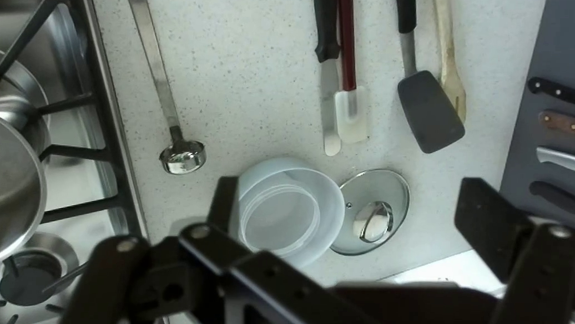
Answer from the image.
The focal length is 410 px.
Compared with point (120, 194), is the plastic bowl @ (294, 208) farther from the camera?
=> Yep
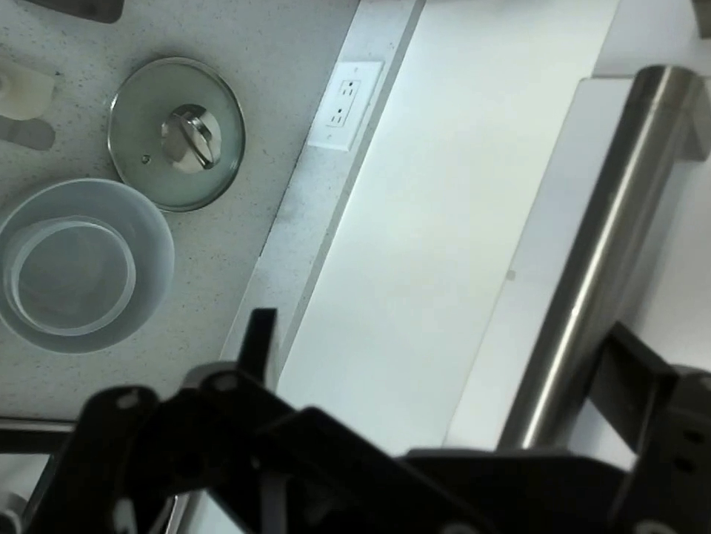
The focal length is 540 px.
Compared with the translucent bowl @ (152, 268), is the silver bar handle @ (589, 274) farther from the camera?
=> Nope
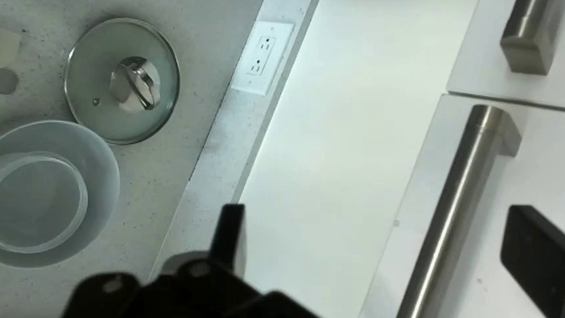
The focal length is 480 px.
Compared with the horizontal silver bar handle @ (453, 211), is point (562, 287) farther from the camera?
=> Nope
